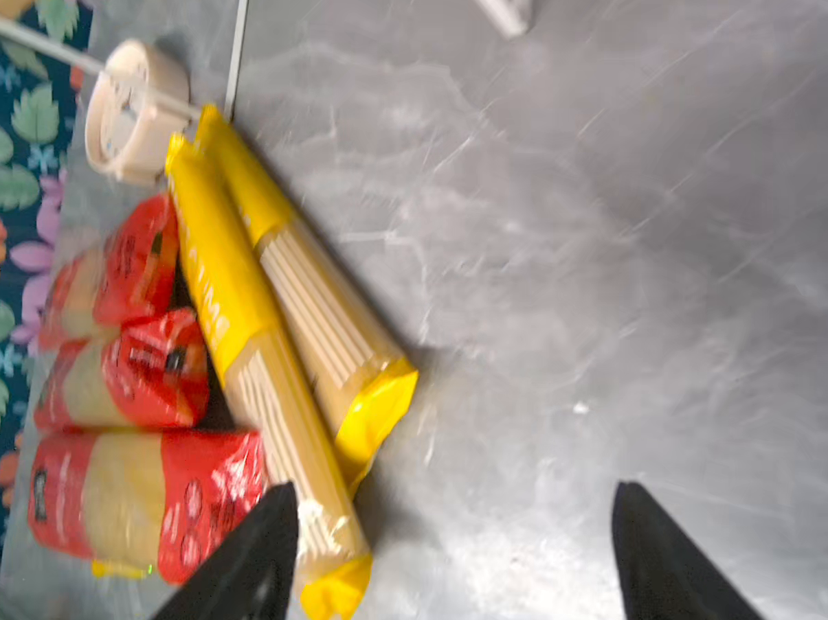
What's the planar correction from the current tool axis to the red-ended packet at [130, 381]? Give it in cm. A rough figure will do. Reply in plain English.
To center the red-ended packet at [130, 381] on the tool axis, the gripper moves 21 cm left and 13 cm down.
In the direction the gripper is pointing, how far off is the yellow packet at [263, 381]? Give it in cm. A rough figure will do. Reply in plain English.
In the gripper's forward direction, the gap from the tips to the yellow packet at [263, 381] measures 15 cm.
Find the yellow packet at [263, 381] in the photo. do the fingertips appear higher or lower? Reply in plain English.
In the photo, the fingertips appear lower than the yellow packet at [263, 381].
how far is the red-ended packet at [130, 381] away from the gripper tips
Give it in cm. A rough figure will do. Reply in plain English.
Straight-line range from the fingertips to the red-ended packet at [130, 381]: 31 cm.
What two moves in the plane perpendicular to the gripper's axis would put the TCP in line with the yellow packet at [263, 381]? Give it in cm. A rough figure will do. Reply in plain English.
Aligning the claw with the yellow packet at [263, 381] in gripper coordinates takes 11 cm left and 10 cm down.
